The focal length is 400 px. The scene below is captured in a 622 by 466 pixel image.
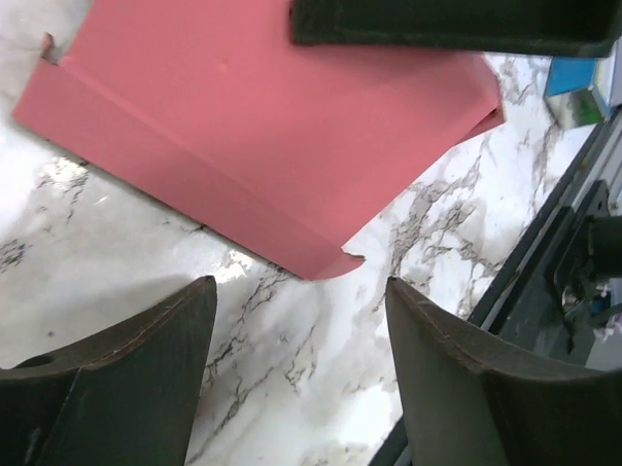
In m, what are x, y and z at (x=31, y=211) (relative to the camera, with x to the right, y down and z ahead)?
(-0.087, -0.007, 0.125)

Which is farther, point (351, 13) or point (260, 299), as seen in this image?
point (260, 299)

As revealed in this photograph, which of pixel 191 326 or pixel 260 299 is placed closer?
pixel 191 326

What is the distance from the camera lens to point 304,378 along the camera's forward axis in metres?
0.183

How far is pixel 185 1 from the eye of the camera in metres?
0.106

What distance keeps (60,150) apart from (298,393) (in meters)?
0.134

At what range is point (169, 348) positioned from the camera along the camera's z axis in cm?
10.2

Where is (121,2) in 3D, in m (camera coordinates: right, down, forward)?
(-0.049, -0.060, 0.105)

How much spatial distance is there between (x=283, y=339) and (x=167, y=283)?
58mm

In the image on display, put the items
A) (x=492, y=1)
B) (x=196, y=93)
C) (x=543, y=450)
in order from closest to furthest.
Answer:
(x=543, y=450) → (x=492, y=1) → (x=196, y=93)

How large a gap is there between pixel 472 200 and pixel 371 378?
0.494 ft

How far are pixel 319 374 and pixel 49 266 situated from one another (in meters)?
0.120

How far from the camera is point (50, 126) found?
122 millimetres

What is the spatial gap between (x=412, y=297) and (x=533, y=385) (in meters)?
0.070

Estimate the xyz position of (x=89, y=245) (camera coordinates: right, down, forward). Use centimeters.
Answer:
(-7.4, 0.4, 13.4)

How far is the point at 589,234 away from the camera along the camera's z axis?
389 millimetres

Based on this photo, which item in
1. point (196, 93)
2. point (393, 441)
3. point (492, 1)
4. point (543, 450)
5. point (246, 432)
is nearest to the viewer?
point (543, 450)

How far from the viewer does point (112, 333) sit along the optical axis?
9.2 centimetres

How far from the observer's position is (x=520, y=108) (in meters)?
0.350

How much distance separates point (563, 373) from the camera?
61 millimetres

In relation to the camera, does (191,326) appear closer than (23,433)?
No

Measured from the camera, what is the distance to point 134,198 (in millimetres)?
145

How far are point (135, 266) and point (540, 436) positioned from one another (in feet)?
0.427
